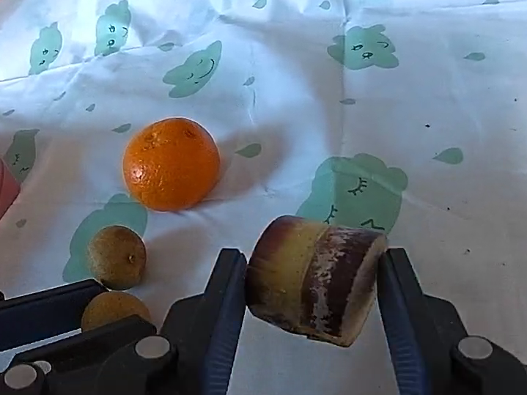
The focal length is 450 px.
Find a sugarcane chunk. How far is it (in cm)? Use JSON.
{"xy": [315, 286], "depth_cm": 10.8}
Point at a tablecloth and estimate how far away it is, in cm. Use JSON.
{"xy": [524, 169], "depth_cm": 19.0}
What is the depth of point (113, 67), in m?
0.353
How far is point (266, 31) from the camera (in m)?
0.332
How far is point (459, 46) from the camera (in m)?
0.282
